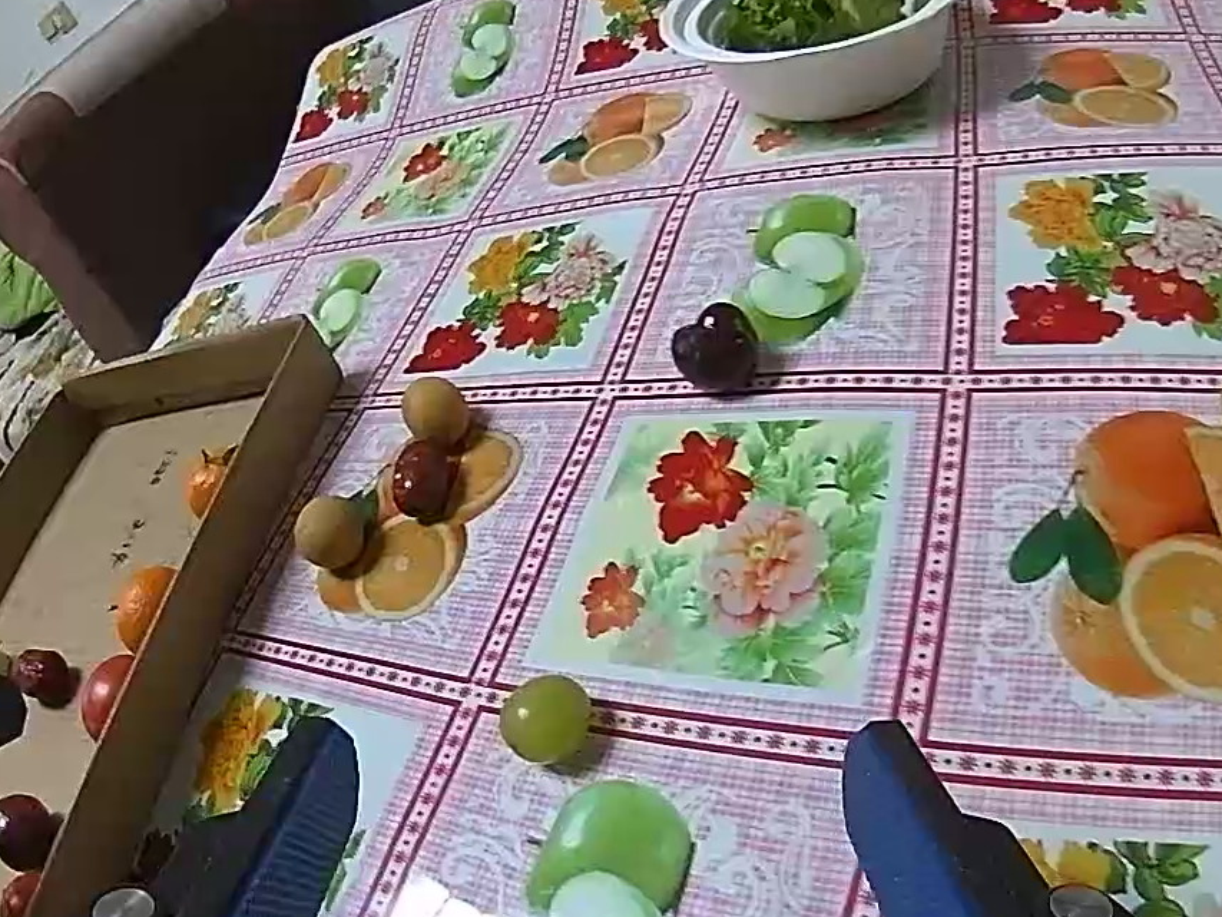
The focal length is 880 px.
Query: Which direction, right or left, would a robot push the tray seen at <229, 492> to get it to the dark plum?
[A] right
[B] left
Result: A
Query: To get the tray seen at <229, 492> over to the red date, would it have to go right or left in the image?
[A] left
[B] right
Result: B
Query: To bring the green grape over to the dark plum, does the robot need to move it down or up in the image?
[A] down
[B] up
Result: B
Query: Which way must the green grape move to reach the tray seen at <229, 492>, left or right?
[A] right
[B] left
Result: B
Query: Is the dark plum narrow enough to grasp if the fingers open to 2.3 inches?
[A] No
[B] Yes
Result: B
Query: To get to the dark plum, does the tray seen at <229, 492> need to travel up or down in the frame?
[A] up
[B] down
Result: A
Query: Starting at the green grape in the picture, would you move down or up to reach the red date?
[A] up
[B] down
Result: A
Query: Considering only width, is the green grape too wide to pass between fingers opened to 2 inches?
[A] No
[B] Yes
Result: A
